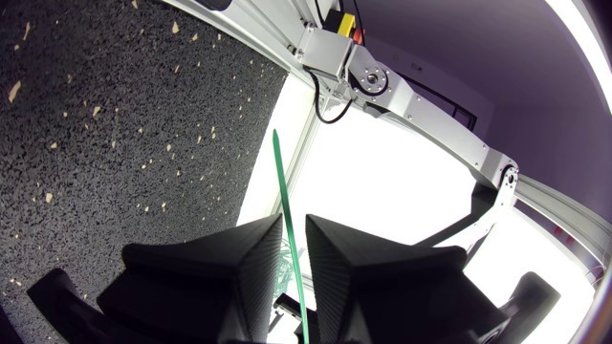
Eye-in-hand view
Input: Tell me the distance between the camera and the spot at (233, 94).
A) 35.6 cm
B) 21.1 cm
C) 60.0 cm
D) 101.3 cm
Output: B
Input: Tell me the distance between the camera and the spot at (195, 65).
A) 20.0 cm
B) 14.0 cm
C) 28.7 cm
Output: B
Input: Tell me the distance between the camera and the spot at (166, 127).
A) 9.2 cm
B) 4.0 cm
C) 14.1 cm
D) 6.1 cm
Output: C
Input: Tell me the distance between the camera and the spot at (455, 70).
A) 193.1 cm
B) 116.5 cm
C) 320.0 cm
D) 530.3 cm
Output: A
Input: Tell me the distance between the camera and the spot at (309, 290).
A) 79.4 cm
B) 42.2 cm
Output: A
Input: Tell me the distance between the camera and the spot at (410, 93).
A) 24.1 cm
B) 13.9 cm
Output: A
